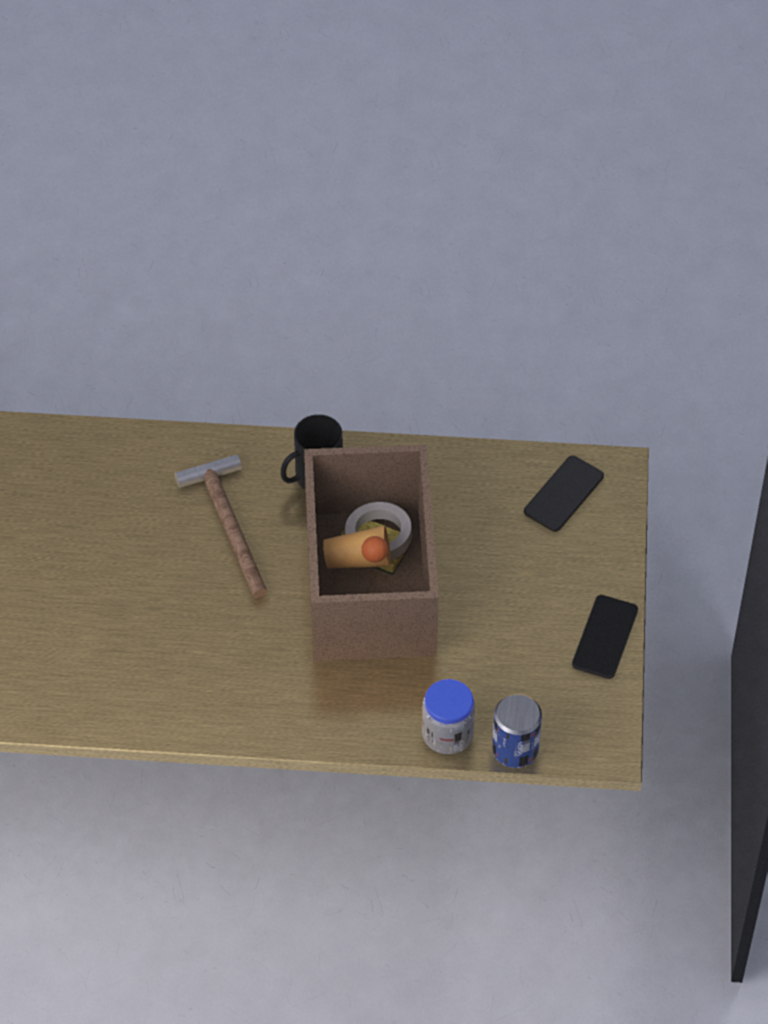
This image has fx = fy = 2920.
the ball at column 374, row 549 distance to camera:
465cm
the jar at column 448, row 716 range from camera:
453cm
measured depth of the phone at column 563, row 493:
490cm
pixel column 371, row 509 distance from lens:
482cm
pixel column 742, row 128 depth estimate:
627cm
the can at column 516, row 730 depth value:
451cm
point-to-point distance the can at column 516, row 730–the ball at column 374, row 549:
38cm
